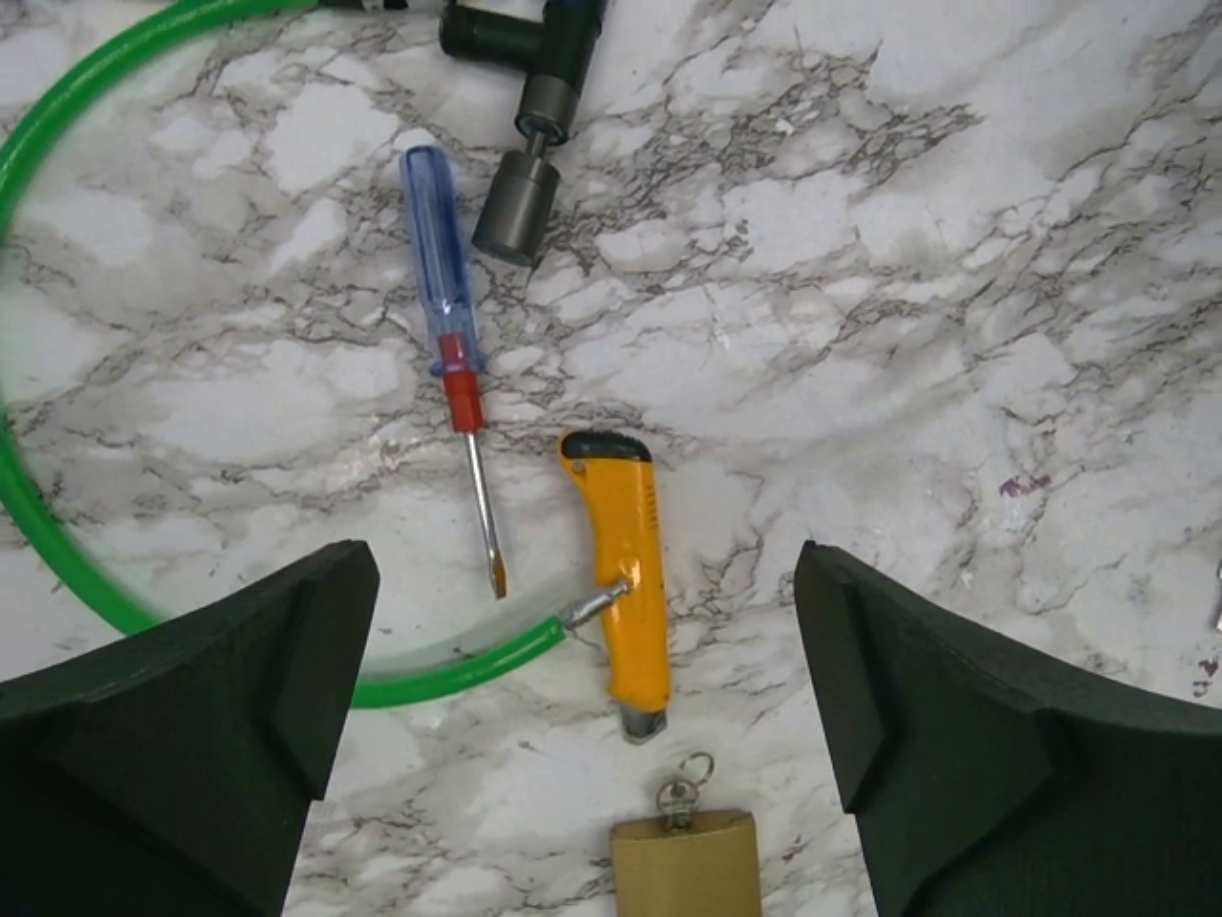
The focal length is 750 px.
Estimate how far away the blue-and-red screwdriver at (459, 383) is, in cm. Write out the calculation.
Real size ≈ 18.9 cm
Edge pixels: (421, 146), (493, 589)
Size in pixels = √((493 - 421)² + (589 - 146)²) = 449 px
Distance = focal length × real size / size in pixels = 750 × 18.9 / 449 = 31.6 cm
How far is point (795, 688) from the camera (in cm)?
35.0
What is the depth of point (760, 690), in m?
0.349
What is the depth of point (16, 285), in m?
0.319
